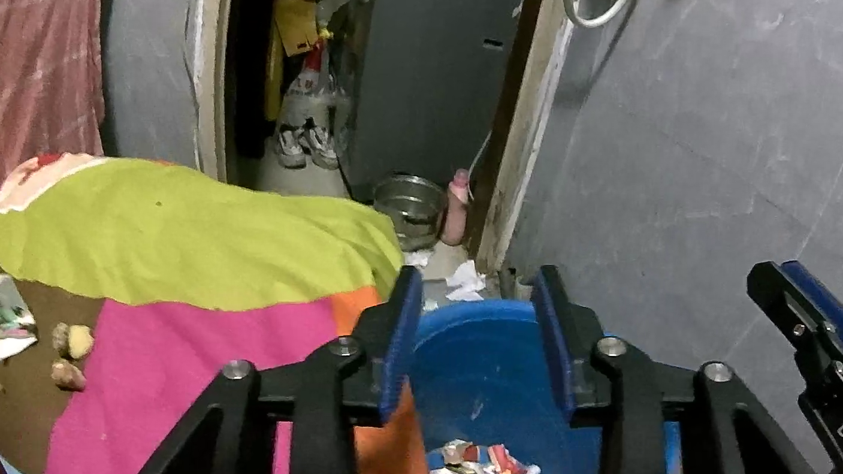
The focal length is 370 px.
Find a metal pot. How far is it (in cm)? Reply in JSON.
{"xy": [414, 202], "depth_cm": 108.7}
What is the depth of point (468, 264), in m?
1.035
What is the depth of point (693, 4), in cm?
53.6
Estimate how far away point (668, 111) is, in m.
0.616
